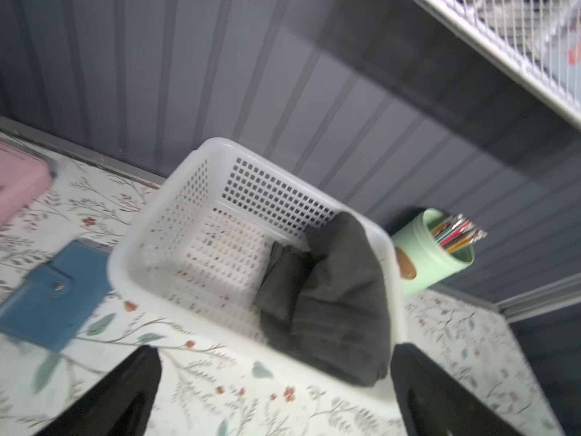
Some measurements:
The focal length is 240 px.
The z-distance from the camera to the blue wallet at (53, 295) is 24.1 cm.
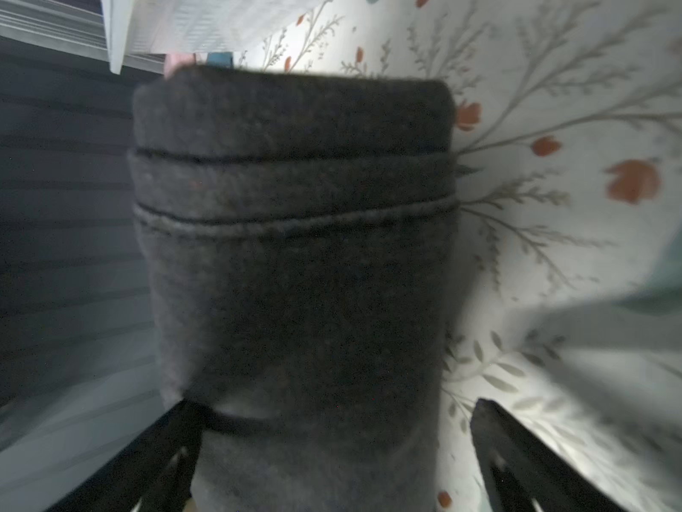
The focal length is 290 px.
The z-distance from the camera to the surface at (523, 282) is 10.5 cm.
